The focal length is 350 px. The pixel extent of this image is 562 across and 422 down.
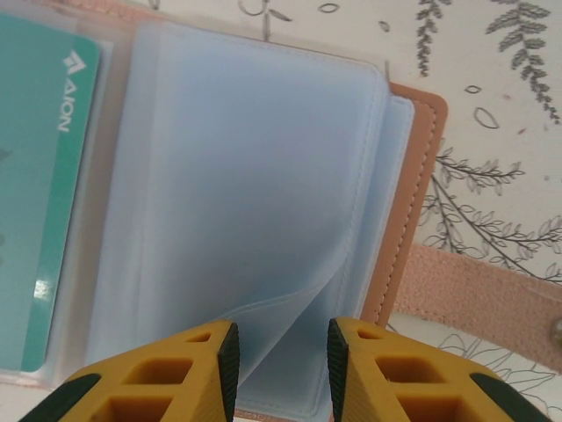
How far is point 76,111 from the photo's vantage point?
85 mm

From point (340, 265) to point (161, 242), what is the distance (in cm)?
5.0

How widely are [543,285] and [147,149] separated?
0.126m

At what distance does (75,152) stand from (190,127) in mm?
29

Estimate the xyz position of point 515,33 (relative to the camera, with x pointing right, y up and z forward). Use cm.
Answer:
(6.6, 5.0, 9.7)

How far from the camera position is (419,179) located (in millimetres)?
99

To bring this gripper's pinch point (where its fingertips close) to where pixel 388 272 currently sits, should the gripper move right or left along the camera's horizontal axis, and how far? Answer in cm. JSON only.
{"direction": "right", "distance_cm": 3.1}

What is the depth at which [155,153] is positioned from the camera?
0.091m

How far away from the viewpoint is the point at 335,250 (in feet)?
0.318

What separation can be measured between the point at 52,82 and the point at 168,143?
0.098 ft

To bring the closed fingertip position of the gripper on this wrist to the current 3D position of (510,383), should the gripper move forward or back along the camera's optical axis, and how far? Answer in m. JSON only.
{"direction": "forward", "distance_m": 0.019}

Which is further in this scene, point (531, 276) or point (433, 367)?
point (531, 276)

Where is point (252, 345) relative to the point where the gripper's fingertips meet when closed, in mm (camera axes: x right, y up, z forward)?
(-9, -5, 6)

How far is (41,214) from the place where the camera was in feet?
0.284

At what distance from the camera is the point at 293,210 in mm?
95

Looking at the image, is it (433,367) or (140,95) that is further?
(140,95)

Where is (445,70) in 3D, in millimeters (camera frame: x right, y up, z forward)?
(46, 39, 97)

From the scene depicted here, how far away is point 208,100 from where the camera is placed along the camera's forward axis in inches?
3.50

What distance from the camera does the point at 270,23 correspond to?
91mm

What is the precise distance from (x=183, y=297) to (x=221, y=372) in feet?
0.095

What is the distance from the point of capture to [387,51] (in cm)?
9.5

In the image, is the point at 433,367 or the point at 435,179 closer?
the point at 433,367

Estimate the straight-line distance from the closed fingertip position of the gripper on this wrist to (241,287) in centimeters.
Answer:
1.8

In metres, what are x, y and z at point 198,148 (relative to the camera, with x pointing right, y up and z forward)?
(-0.022, 0.016, 0.091)

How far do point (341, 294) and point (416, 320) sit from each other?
27 millimetres
